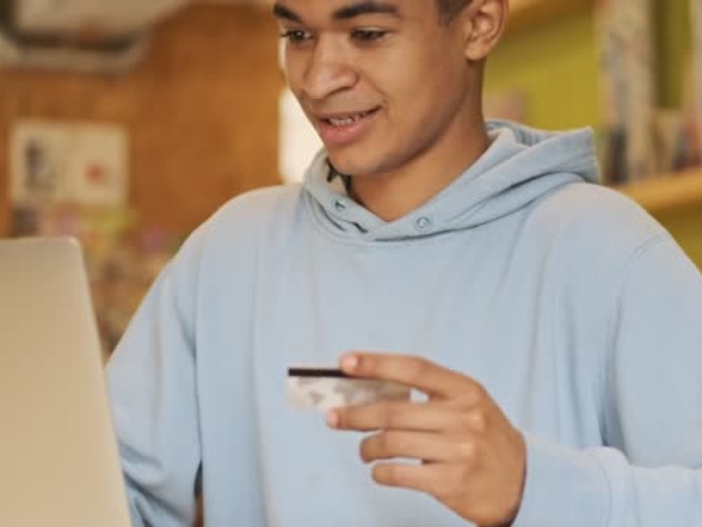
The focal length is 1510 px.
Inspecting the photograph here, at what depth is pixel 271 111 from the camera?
7.70m

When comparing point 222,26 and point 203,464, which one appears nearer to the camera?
point 203,464

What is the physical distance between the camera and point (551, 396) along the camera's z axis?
1174 millimetres

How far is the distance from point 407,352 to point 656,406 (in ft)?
0.76

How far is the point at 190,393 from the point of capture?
4.43 ft

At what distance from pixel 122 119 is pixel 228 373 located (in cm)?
632

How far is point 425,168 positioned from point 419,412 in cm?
50

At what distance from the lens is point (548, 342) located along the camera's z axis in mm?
1185

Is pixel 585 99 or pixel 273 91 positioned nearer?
pixel 585 99

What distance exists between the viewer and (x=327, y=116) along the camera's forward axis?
1.23 m

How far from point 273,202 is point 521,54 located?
233 centimetres

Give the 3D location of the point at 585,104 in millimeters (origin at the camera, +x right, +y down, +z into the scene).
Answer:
(521, -354, 3357)

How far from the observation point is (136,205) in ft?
24.7

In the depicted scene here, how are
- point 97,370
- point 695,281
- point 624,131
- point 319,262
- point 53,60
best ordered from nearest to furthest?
point 97,370, point 695,281, point 319,262, point 624,131, point 53,60

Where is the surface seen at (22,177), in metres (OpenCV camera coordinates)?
(-1.59, -0.41, 7.33)

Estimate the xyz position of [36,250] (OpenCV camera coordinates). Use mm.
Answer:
(-202, -8, 969)

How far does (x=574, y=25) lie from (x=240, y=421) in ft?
7.43

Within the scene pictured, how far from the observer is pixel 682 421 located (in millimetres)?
1074

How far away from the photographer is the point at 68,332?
95 cm

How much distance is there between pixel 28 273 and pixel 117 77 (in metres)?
6.68

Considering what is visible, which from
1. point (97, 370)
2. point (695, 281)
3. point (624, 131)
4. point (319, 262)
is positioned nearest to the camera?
point (97, 370)

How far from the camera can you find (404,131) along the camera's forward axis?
1.26 m

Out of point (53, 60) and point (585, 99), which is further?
point (53, 60)
